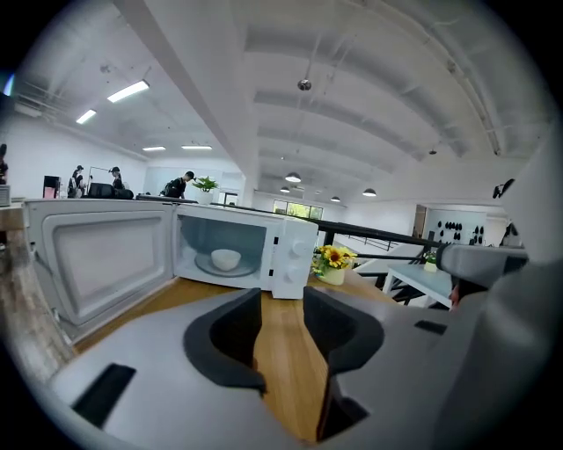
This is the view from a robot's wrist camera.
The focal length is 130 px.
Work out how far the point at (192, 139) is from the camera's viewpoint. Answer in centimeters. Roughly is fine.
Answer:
Around 358 centimeters.
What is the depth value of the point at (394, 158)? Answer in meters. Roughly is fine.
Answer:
Around 3.78 meters.
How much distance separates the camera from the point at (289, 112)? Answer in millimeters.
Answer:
Around 2976 millimeters.
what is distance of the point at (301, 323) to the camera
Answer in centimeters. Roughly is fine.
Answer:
Around 29 centimeters.
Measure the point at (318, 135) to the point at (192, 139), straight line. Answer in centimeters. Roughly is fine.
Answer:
Around 420 centimeters.
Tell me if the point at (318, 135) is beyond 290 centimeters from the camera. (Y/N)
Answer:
Y.
